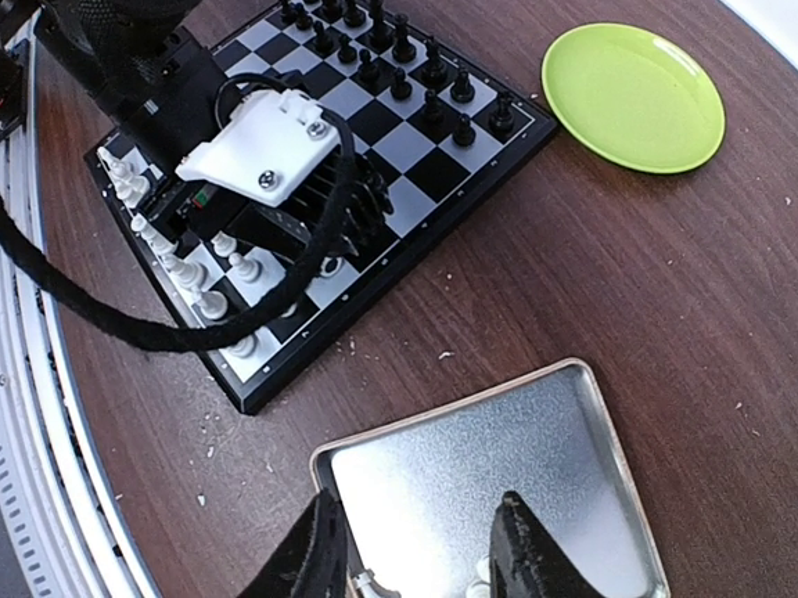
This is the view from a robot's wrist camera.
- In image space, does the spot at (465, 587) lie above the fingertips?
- No.
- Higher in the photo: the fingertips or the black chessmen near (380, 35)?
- The black chessmen near (380, 35) is higher in the photo.
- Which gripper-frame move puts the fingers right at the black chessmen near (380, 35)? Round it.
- Relative to the gripper's fingertips, the black chessmen near (380, 35) is positioned 3 cm to the left, 11 cm up and 32 cm forward.
